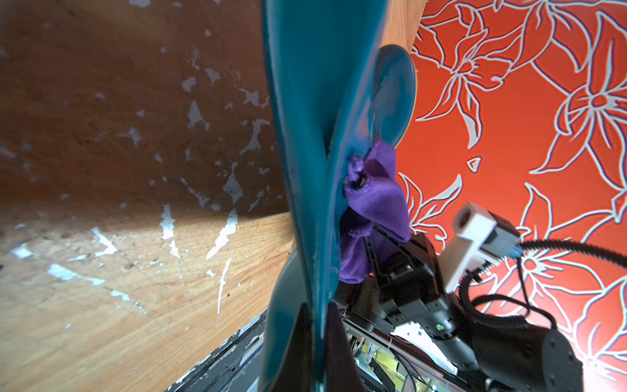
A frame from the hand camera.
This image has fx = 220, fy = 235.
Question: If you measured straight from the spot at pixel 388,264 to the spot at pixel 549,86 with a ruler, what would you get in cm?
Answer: 67.0 cm

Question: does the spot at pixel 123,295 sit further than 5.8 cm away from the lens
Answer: Yes

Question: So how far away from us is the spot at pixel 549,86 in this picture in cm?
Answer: 55.3 cm

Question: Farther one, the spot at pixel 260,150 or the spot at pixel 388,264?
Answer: The spot at pixel 388,264

